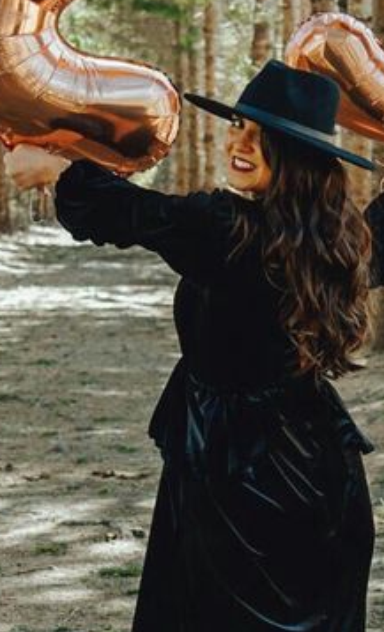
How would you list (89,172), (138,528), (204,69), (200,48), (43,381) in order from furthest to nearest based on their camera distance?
(200,48) > (204,69) > (43,381) > (138,528) > (89,172)

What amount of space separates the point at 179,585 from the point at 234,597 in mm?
155

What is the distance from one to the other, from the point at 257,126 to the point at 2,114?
0.70 metres

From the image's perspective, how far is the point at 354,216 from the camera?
4241 millimetres

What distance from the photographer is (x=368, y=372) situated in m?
16.8

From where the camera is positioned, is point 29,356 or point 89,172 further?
point 29,356

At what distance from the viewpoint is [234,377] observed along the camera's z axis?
421cm

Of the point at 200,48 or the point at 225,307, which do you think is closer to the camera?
the point at 225,307

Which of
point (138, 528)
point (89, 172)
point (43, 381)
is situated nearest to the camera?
point (89, 172)

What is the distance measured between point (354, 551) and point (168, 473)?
503mm

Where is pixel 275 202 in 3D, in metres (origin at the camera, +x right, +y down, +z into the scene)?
(0.20, -0.27, 4.19)

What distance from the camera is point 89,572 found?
30.8 ft

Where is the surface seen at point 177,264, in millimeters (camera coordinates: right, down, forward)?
(-33, -122, 4139)

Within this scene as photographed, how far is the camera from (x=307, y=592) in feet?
13.8

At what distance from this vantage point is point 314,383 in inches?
167

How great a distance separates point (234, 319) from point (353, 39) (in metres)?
1.11

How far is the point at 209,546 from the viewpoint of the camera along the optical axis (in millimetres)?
4172

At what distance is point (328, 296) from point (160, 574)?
2.66 ft

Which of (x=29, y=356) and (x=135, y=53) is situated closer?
(x=29, y=356)

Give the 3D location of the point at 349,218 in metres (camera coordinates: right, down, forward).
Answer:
(0.39, -0.24, 4.23)

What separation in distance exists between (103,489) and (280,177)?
7854 mm

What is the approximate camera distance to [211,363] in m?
4.23

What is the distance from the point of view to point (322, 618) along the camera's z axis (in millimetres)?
4236
